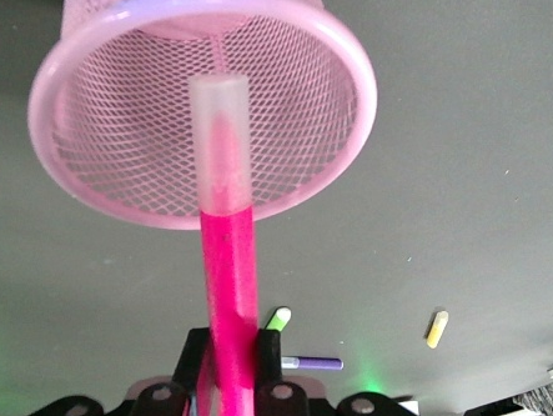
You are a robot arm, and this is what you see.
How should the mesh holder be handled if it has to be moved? Grip it gently by its rim so the mesh doesn't bend.
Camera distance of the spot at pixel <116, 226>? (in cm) 32.0 cm
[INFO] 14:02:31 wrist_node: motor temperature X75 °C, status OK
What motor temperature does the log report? X75 °C
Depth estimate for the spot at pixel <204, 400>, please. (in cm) 14.5 cm
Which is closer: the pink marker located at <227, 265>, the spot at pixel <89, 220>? the pink marker located at <227, 265>
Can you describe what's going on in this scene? A black gripper is holding a bright pink marker with a translucent cap in front of a pink mesh holder. Behind it is a plain grey surface with a few other markers scattered on it, in green, purple and yellow.
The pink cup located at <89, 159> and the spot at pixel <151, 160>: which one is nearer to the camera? the pink cup located at <89, 159>
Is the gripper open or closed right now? Closed around an object.
